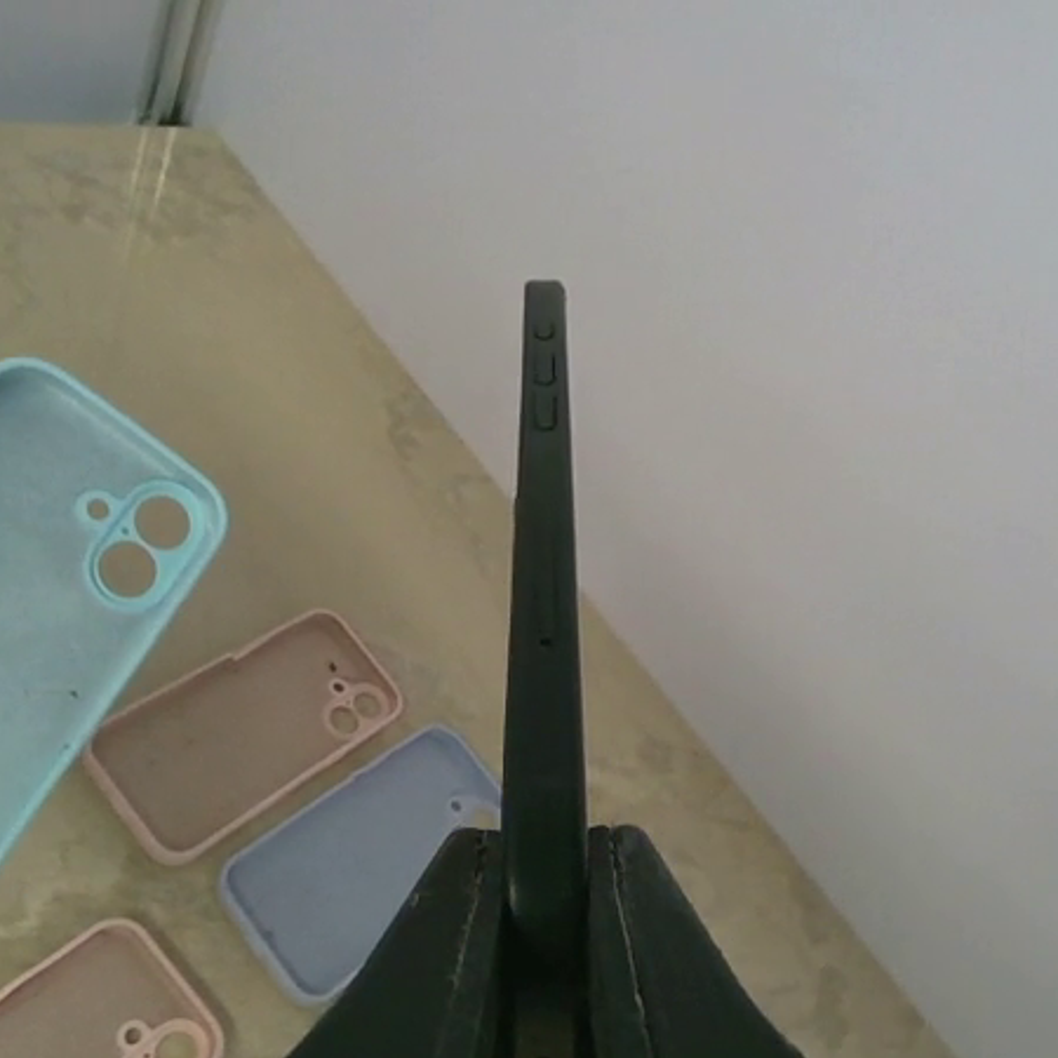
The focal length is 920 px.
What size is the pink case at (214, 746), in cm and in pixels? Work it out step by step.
Physical size ~ 15.4 cm
Endpoints: (118, 812), (363, 646)
Apparent size = sqrt((363 - 118)**2 + (812 - 646)**2) = 296 px
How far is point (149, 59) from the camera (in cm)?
70.2
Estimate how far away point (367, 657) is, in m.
0.513
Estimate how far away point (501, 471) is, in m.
0.650
